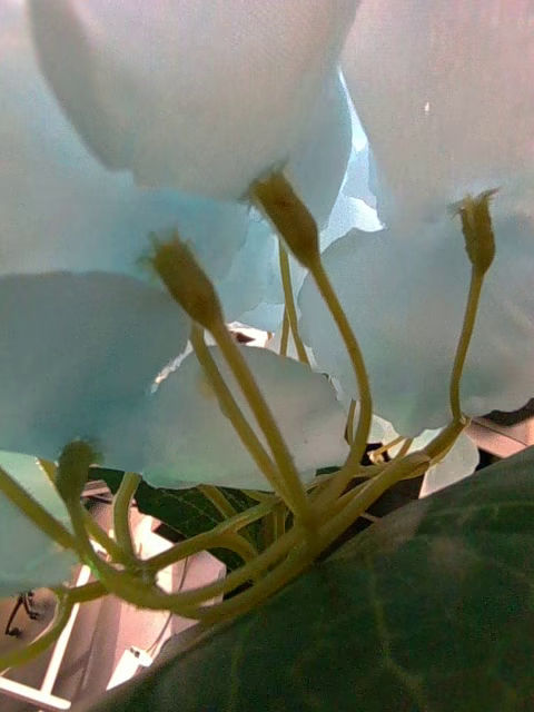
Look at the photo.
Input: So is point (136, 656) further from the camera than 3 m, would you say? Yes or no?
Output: no
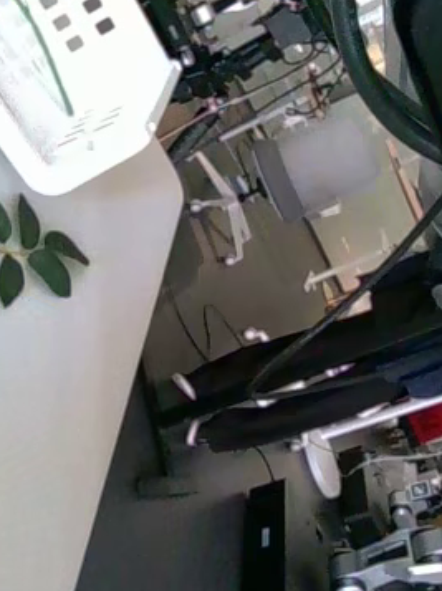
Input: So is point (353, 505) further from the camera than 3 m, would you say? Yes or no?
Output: yes
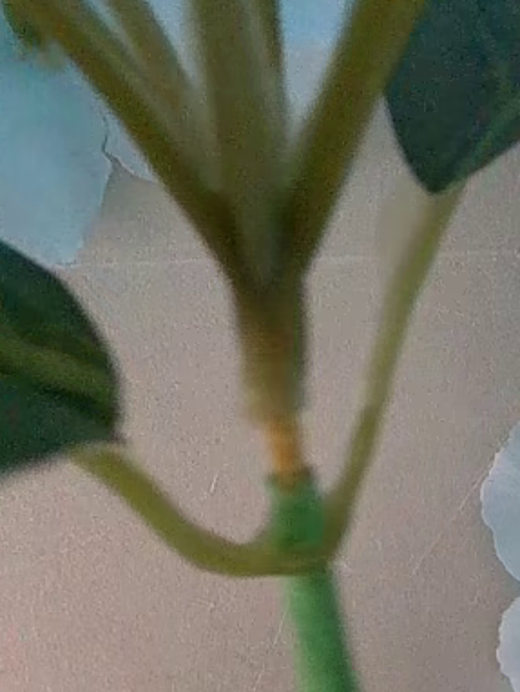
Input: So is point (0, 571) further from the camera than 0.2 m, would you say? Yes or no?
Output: no
